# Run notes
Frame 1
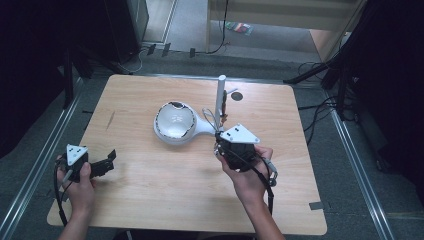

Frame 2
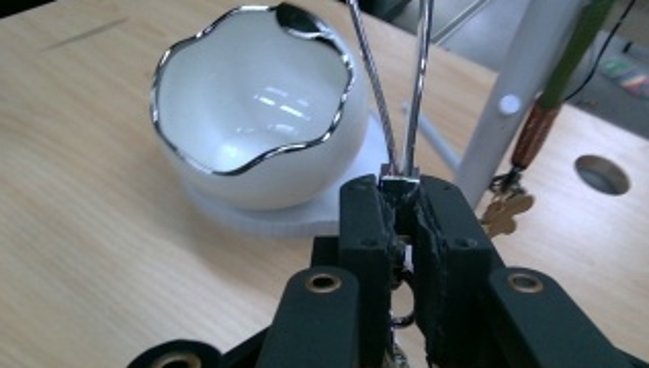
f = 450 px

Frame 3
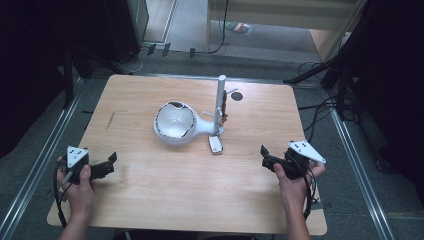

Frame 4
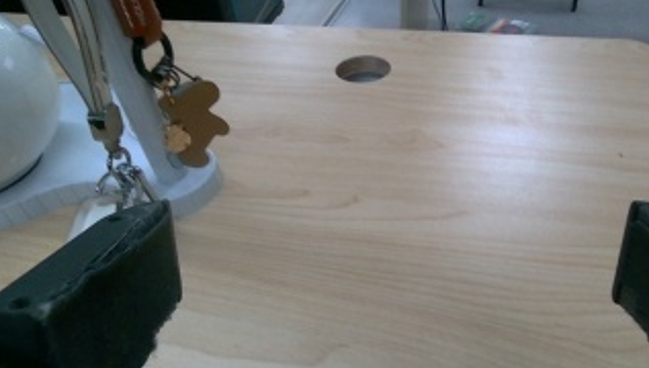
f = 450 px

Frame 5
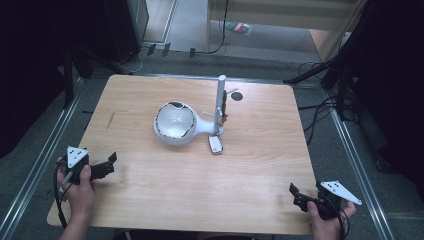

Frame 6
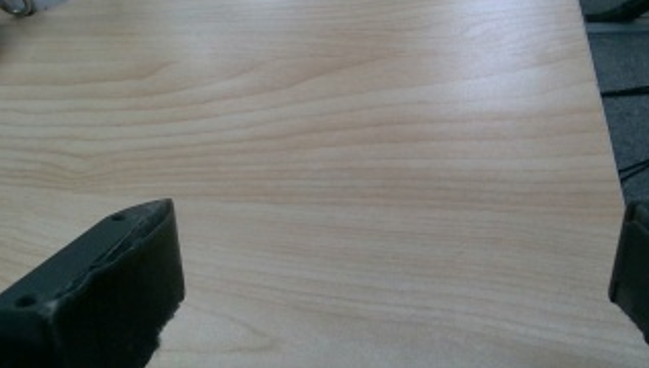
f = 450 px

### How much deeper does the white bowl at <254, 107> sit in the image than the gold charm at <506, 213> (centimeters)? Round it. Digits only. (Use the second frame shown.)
7

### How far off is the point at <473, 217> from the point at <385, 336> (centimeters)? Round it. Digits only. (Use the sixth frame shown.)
5

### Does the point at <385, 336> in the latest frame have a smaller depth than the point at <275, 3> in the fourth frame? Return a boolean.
True

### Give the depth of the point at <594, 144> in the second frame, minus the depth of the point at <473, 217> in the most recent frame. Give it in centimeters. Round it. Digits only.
26

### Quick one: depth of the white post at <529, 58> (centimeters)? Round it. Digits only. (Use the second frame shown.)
18

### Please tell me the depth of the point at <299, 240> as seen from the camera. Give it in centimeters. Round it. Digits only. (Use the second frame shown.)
31

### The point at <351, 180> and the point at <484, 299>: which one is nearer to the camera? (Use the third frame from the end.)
point at <484, 299>

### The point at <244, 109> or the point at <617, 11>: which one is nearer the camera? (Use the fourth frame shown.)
point at <244, 109>

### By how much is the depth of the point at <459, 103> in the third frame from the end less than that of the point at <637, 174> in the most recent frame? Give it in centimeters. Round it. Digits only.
51

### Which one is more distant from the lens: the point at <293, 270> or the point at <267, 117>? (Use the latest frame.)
point at <267, 117>

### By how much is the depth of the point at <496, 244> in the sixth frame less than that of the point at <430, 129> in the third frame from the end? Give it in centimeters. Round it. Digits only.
19

